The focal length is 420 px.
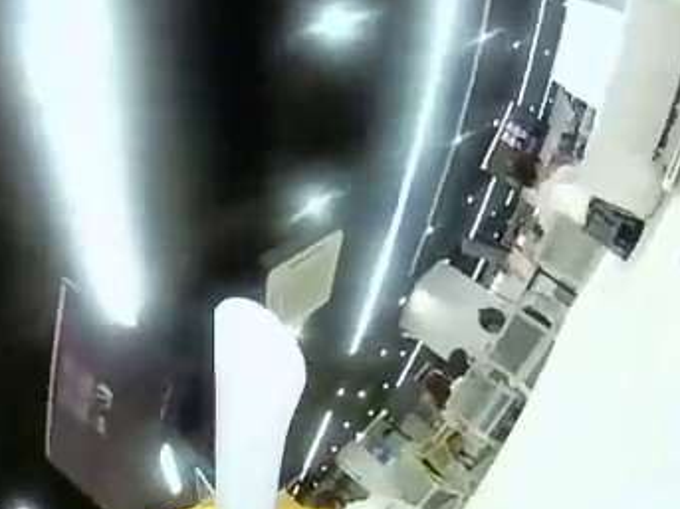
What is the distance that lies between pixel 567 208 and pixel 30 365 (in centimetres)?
282.2

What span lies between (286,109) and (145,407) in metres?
2.49

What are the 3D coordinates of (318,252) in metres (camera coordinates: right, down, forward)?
(-0.183, -0.017, 3.524)

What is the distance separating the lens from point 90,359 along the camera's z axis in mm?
726

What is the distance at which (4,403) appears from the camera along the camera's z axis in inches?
76.50

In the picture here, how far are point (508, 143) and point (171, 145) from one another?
229.8 cm

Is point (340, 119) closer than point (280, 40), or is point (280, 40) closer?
point (280, 40)

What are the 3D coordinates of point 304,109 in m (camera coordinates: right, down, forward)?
(-0.220, -1.069, 2.947)

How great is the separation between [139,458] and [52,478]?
2982mm

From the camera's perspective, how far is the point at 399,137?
4.16 m

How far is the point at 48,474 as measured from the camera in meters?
2.46

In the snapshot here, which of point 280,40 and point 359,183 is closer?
point 280,40

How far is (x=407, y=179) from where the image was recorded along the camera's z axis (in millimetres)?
4693

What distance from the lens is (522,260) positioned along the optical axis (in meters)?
3.26

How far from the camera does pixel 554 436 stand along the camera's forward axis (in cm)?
42.2

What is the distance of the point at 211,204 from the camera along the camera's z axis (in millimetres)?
2680

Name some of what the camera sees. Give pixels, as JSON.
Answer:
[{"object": "table", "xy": [677, 488]}]

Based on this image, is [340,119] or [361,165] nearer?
[340,119]
